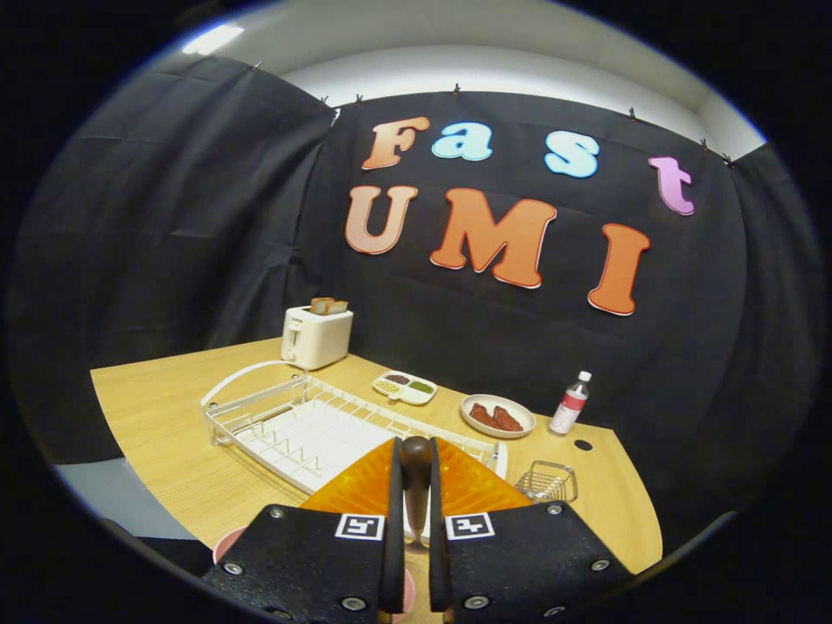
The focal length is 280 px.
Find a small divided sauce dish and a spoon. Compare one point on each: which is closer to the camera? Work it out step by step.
Small divided sauce dish: at (406, 386), depth ≈ 66.7 cm
Spoon: at (416, 490), depth ≈ 11.2 cm
Compare the depths: 11.2 < 66.7
Closer: spoon
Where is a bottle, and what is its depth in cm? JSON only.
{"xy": [570, 404], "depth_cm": 54.3}
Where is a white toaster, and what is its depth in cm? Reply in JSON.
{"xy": [316, 335], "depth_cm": 61.9}
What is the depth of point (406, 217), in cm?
85.4
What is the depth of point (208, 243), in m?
0.740
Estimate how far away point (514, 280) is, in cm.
74.4
